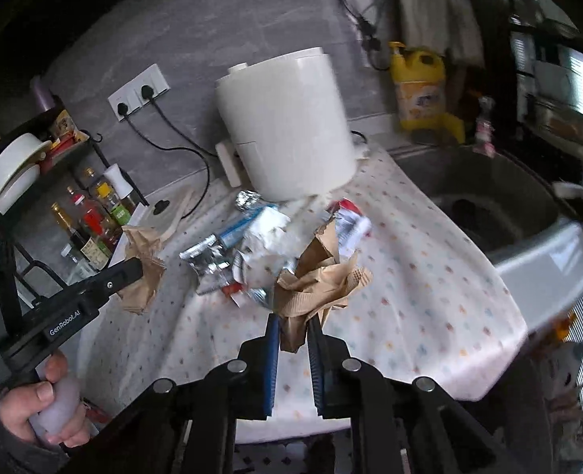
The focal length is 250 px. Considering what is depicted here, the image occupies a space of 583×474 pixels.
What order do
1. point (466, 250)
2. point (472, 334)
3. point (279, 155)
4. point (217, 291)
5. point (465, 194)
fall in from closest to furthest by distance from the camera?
point (472, 334) < point (466, 250) < point (217, 291) < point (279, 155) < point (465, 194)

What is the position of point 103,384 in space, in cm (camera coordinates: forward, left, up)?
(26.7, 32.3, -24.2)

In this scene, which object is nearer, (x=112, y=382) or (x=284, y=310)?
(x=284, y=310)

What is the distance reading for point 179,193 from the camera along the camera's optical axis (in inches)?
24.52

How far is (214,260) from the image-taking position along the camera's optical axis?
0.340 metres

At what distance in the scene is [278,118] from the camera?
342mm

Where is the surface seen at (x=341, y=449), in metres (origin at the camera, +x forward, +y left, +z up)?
(0.741, -0.218, -0.904)

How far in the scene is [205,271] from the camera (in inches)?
13.40

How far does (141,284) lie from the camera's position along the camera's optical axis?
0.182 metres

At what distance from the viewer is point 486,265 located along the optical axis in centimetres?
22.5

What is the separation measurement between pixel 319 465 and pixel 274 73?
1.284m

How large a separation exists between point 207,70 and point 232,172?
0.283 metres

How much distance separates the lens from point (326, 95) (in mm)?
330

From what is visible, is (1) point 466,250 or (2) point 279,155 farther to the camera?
(2) point 279,155

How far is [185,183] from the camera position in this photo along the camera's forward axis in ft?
2.148

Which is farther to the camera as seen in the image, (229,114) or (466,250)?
(229,114)

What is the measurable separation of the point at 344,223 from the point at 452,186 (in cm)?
41.5

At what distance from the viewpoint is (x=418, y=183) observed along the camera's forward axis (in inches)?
20.31

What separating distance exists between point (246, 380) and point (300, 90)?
1.188ft

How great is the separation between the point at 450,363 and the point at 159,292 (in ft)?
1.480

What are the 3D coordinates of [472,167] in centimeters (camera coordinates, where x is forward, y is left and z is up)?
(46.0, -43.8, 18.0)

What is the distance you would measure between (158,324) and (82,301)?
0.271 metres

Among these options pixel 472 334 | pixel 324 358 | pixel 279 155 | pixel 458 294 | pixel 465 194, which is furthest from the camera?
pixel 465 194
